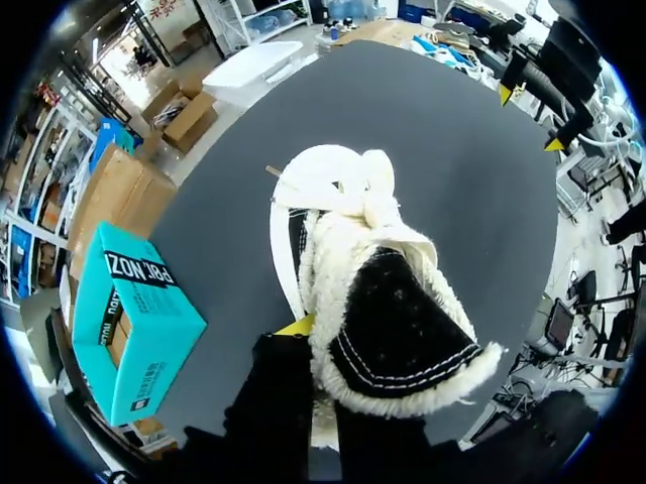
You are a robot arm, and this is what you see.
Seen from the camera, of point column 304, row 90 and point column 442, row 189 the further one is point column 304, row 90.
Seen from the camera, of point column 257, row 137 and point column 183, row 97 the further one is point column 183, row 97.
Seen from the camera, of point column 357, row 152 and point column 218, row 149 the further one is point column 218, row 149.
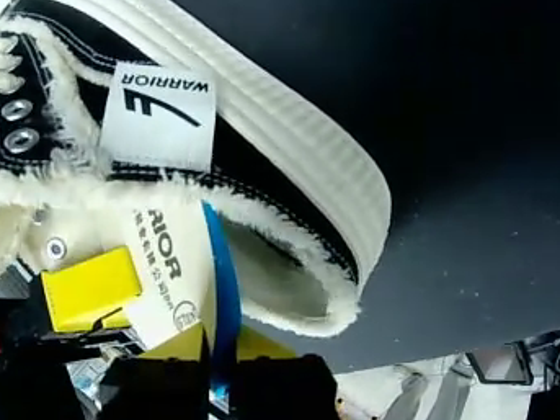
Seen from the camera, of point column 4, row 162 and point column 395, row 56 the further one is point column 395, row 56.
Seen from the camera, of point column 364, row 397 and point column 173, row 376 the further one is point column 364, row 397.
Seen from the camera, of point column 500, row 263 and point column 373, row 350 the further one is point column 373, row 350.
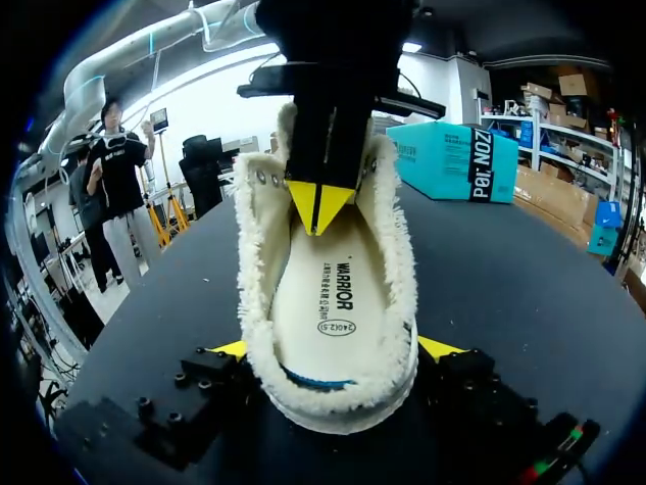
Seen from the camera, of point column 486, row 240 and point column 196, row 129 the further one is point column 196, row 129.
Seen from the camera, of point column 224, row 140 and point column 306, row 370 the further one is point column 224, row 140.
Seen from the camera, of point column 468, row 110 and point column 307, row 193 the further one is point column 468, row 110.
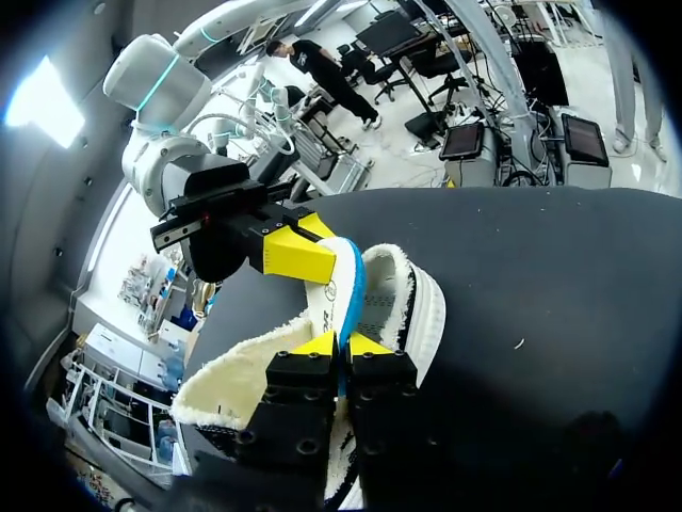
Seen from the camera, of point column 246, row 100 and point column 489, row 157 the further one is point column 246, row 100.
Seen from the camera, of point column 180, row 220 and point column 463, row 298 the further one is point column 463, row 298.
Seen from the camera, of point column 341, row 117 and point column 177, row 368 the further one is point column 341, row 117.
